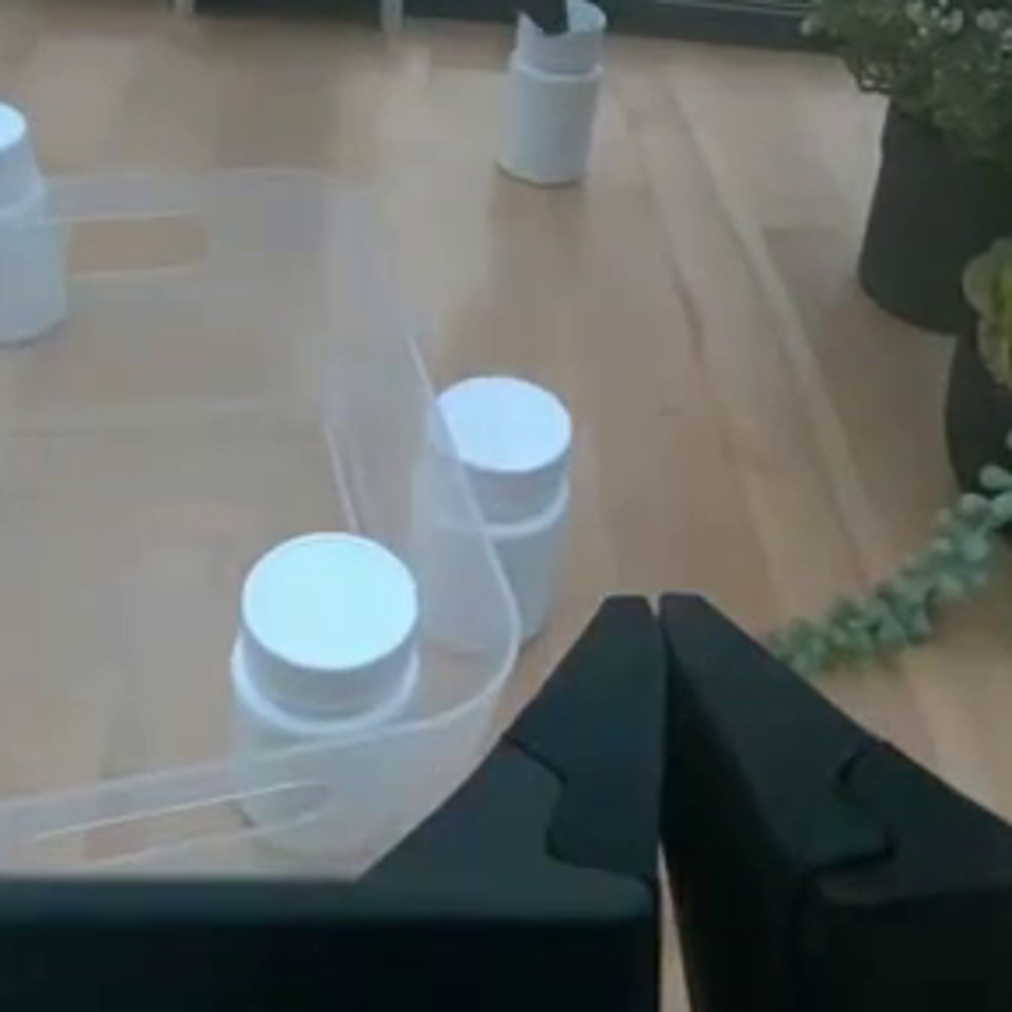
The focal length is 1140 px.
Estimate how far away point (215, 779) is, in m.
0.199
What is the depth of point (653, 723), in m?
0.080
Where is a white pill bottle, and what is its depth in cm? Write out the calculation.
Location: (551, 85)
Edges: (504, 82), (597, 98)
Span in the image = sqrt((597 - 504)^2 + (98 - 82)^2) = 94 px
Physical span ≈ 4.0 cm
Depth = focal length * physical span / span in the image = 1140 * 4.0 / 94 = 48.5 cm
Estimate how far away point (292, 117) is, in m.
0.526
